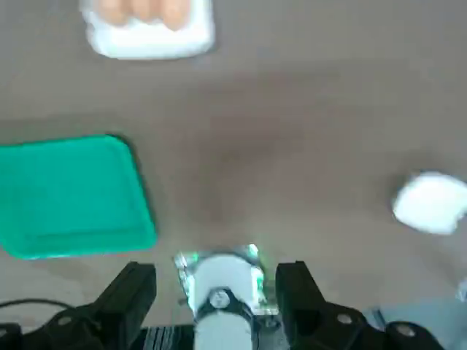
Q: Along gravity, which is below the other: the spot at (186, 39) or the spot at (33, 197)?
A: The spot at (33, 197)
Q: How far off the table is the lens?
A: 48.2 cm
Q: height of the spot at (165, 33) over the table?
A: 1.9 cm
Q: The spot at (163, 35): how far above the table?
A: 1.8 cm
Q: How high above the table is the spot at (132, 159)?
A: 1.6 cm
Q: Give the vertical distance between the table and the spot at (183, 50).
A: 3.2 cm
